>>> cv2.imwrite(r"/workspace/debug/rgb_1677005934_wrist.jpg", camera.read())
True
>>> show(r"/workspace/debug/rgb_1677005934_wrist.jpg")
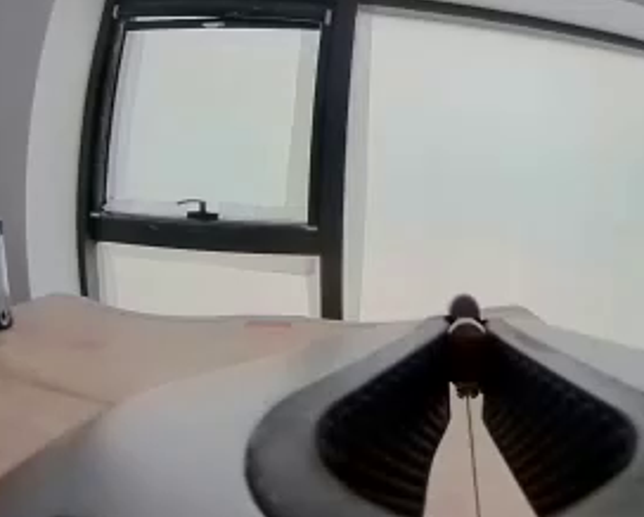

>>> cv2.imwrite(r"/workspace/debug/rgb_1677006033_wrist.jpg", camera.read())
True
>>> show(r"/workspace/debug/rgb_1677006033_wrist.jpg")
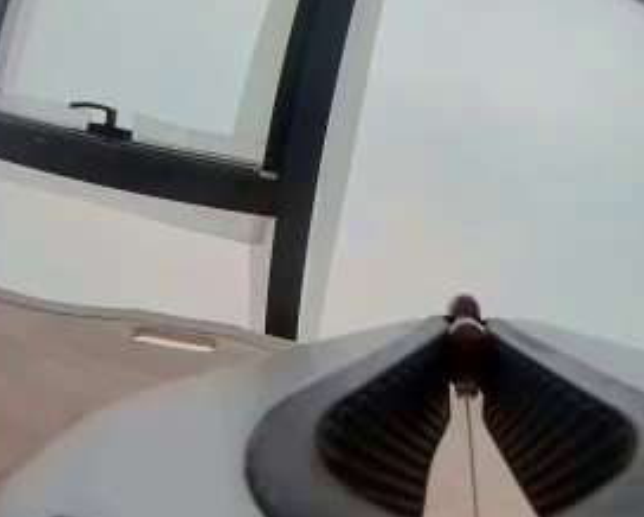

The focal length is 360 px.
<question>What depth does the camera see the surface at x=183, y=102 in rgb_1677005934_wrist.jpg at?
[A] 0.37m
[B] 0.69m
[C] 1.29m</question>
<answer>C</answer>
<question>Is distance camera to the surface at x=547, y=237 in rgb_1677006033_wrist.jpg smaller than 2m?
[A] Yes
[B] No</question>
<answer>A</answer>
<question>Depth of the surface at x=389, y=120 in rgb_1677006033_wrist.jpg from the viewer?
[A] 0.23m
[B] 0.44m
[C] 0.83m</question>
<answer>C</answer>
